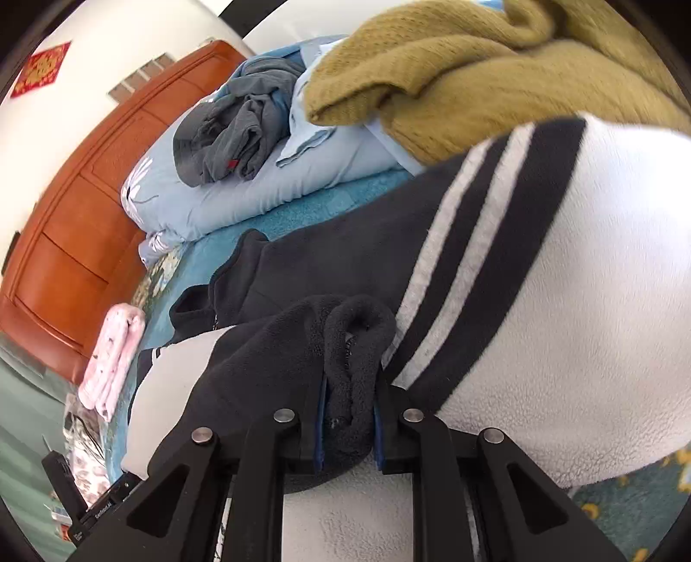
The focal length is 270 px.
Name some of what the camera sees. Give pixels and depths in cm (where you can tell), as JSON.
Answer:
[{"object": "mustard sweater", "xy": [475, 74]}, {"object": "fleece jacket", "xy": [562, 303], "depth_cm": 7.8}]

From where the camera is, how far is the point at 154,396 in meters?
0.209

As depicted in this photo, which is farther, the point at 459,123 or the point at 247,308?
the point at 247,308

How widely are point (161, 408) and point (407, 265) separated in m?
0.248

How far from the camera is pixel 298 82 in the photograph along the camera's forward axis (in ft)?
0.982

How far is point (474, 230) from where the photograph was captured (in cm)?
9.2

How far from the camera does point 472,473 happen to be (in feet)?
0.203

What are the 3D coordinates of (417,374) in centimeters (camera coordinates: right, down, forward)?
(3.2, 3.4, 10.8)

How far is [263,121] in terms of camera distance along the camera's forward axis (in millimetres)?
301

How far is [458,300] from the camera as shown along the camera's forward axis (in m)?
0.102

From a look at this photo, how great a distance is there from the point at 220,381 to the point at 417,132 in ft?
0.654

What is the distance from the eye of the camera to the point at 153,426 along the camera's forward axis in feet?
0.606

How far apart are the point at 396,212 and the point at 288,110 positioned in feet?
1.061

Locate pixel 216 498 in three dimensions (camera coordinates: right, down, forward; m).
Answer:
(-0.036, 0.057, 0.052)

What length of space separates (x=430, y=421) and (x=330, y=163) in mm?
238

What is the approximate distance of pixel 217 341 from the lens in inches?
7.61

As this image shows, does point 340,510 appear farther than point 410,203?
No
